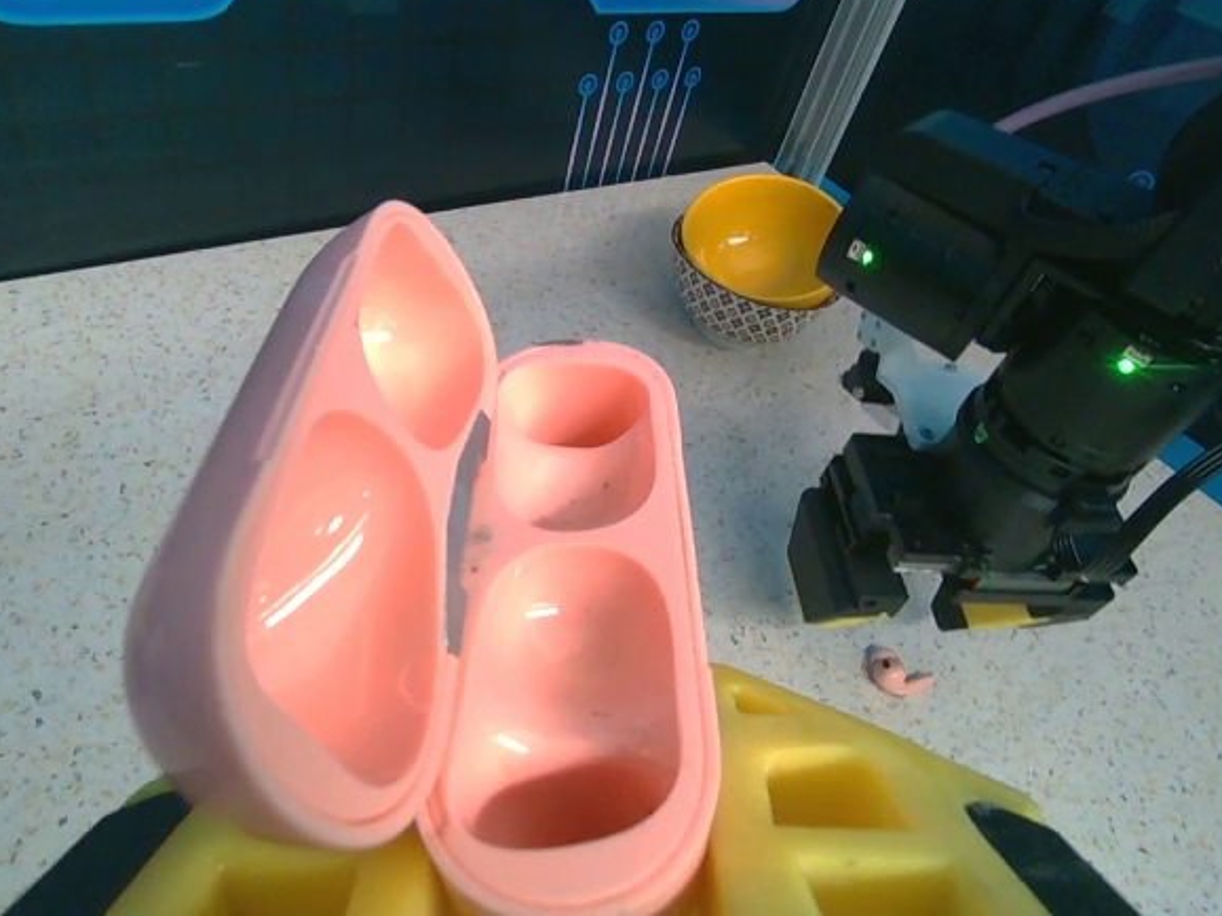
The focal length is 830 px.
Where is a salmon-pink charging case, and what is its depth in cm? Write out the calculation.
Location: (418, 608)
Endpoints: (208, 457), (714, 714)
Span in the image = sqrt((714 - 208)**2 + (714 - 457)**2) = 568 px
Physical span ~ 4.3 cm
Depth = focal length * physical span / span in the image = 830 * 4.3 / 568 = 6.3 cm
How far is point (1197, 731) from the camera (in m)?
0.416
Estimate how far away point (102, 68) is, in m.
0.433
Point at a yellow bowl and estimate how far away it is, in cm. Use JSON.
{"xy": [756, 231], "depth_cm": 57.2}
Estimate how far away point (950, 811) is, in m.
0.062
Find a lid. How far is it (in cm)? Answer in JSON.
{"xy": [292, 661], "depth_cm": 5.5}
